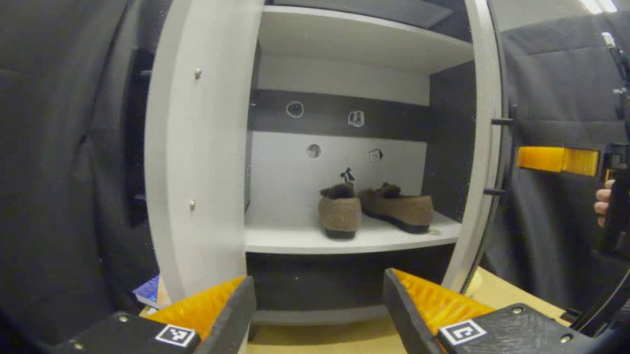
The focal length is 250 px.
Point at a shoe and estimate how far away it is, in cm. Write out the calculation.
Location: (340, 204)
Endpoints: (319, 210), (360, 210)
Apparent size = 360 - 319 = 41 px
Real size ≈ 7.9 cm
Depth = focal length × real size / apparent size = 250 × 7.9 / 41 = 48.2 cm
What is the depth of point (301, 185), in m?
0.68
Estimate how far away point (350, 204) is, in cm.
46.5
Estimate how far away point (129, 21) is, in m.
0.88
